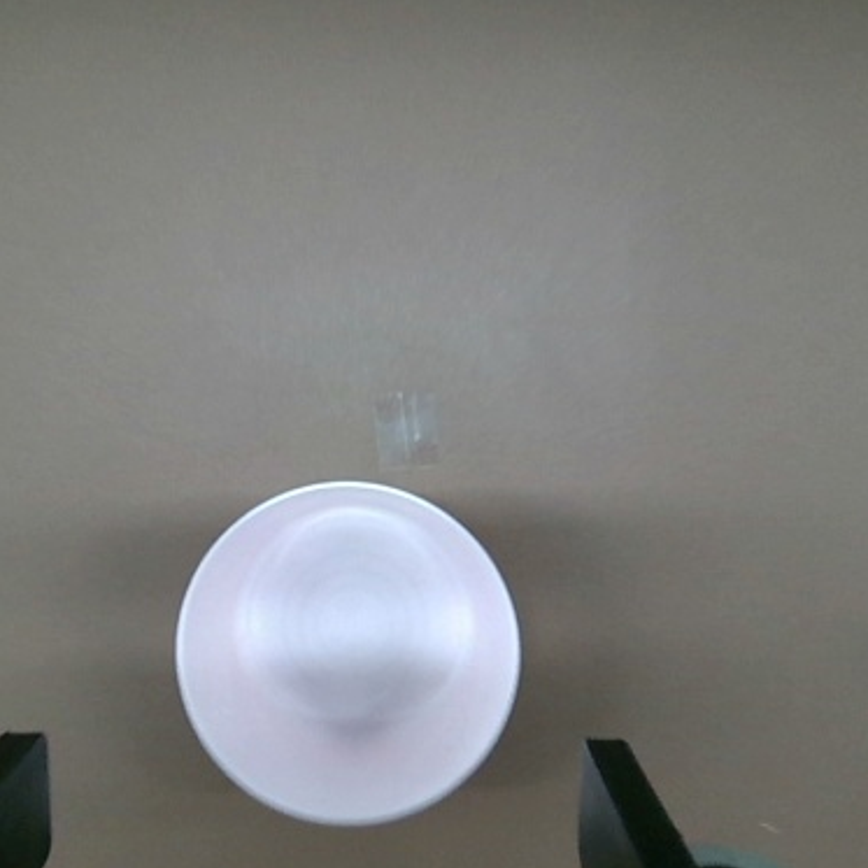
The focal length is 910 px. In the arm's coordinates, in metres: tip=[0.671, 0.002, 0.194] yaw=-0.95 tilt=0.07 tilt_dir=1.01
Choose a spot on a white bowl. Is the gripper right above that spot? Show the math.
White bowl: at (350, 624)
Where the gripper would land: (361, 577)
Offset right in the image ≈ -0.004 m
Offset up in the image ≈ -0.017 m
Image right, in the arm's axes = (cos(yaw), sin(yaw)) = (cos(-0.95), sin(-0.95)) = (0.582, -0.813)
Image up, in the arm's axes = (-sin(yaw), cos(yaw)) = (0.813, 0.582)
Move = offset right × image right + offset up × image up = -0.004 × (0.582, -0.813) + (-0.017) × (0.813, 0.582) = (-0.016, -0.007) m
New position = tip + move = (0.671, 0.002) + (-0.016, -0.007) = (0.655, -0.005) m
Length of the move = √((-0.016)² + (-0.007)²) = 0.017 m
Lined up (within 0.02 m)? 0.017 < 0.02, so yes
